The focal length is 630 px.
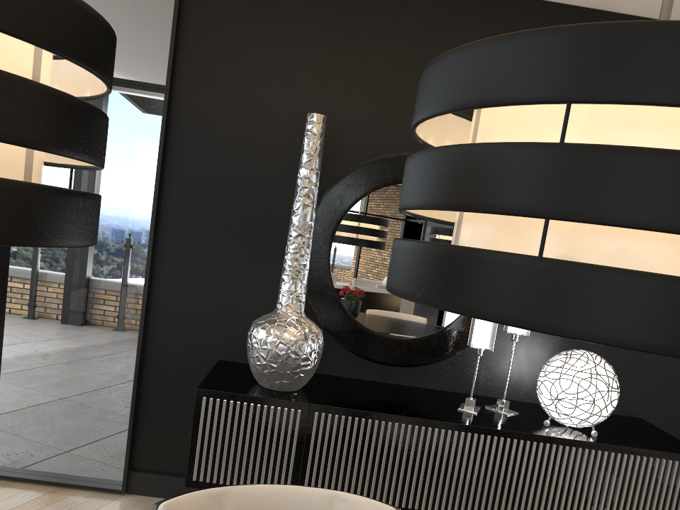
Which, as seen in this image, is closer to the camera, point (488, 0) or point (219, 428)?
point (219, 428)

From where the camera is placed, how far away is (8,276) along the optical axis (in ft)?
10.1

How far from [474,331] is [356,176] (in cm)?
95

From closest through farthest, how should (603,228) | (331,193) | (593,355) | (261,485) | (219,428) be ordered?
(603,228)
(261,485)
(219,428)
(593,355)
(331,193)

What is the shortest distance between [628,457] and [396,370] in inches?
44.7

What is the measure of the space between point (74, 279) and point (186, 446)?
102 centimetres

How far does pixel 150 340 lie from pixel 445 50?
2.04 meters

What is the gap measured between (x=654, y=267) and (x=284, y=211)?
2642 mm

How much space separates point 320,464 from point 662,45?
236 centimetres

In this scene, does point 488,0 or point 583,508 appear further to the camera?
point 488,0

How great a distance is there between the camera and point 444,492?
8.58ft

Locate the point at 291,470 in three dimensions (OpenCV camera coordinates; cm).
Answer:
(-20, 91, 258)

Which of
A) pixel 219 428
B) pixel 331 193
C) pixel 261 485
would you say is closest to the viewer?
pixel 261 485

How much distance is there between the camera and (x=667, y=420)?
10.7 feet

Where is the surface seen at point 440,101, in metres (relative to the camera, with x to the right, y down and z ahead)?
(0.10, -0.16, 0.66)

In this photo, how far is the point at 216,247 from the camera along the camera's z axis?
10.3ft

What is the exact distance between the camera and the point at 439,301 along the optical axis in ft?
2.04

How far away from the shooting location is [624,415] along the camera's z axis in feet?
10.7

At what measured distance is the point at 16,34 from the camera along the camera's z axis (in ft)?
1.98

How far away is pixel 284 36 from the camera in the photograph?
3.12 metres

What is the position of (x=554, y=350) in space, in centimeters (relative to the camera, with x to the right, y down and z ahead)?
(111, 49, 322)

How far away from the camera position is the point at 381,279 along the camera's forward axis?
10.4ft

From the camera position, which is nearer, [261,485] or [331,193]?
[261,485]
